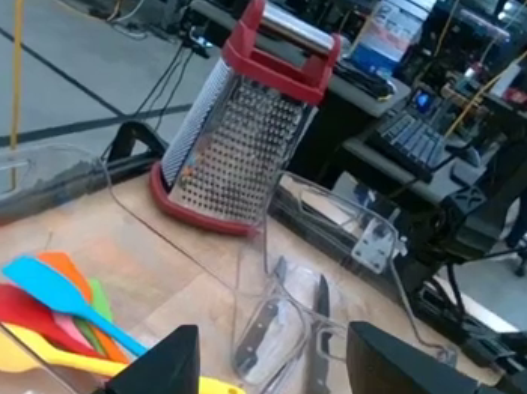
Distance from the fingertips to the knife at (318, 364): 317 millimetres.
